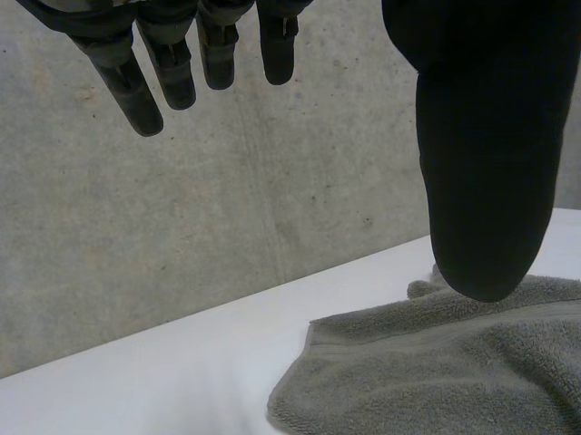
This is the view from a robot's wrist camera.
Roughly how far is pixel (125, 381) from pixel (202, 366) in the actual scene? It comes to 11.1 cm.
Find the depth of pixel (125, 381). Roughly 50.4 cm.
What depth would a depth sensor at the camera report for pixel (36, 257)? Its depth is about 56.5 cm.
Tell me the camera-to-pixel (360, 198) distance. That's 75.2 cm.
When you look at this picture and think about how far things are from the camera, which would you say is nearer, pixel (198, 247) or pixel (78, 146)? Pixel (78, 146) is nearer.
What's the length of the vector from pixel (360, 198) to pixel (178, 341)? It comes to 44.7 cm.
